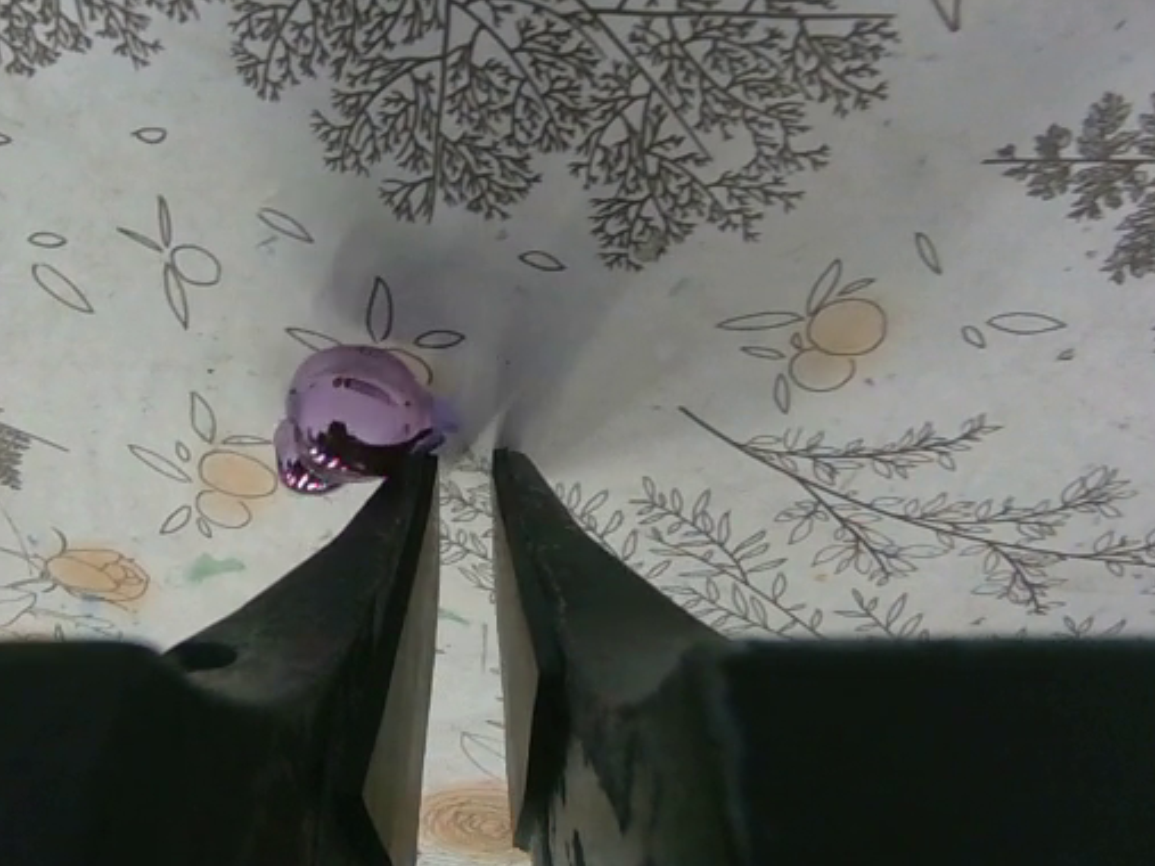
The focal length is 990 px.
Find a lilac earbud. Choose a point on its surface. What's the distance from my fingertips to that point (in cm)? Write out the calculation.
Where the fingertips would meet: at (464, 474), depth: about 14.9 cm
Lilac earbud: at (370, 420), depth: about 13.4 cm
Ahead = object depth - fingertip depth = 13.4 - 14.9 = -1.5 cm
Right of the fingertips: about -1.3 cm
Down from the fingertips: about -0.9 cm
Distance = sqrt(ahead^2 + right^2 + down^2) = sqrt((-1.5)^2 + (-1.3)^2 + (-0.9)^2) = 2.2 cm
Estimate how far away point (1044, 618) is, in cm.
16.4
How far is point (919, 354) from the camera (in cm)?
13.0
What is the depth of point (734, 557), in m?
0.161
